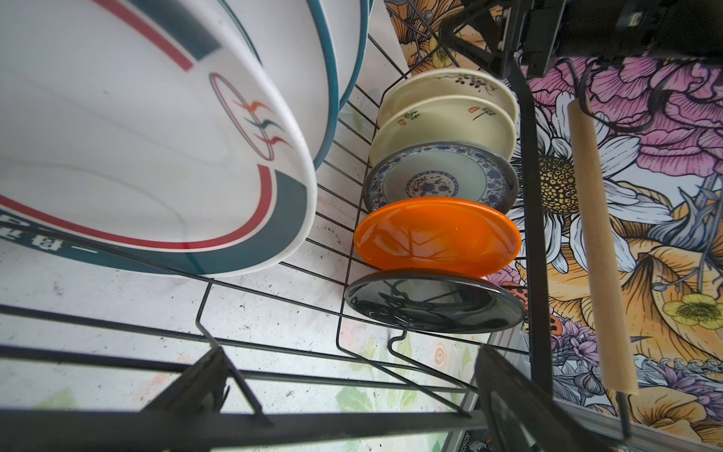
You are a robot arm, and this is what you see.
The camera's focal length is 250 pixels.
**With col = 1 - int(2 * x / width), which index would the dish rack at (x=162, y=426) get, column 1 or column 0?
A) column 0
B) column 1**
B

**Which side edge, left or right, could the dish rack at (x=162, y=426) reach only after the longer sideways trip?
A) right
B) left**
A

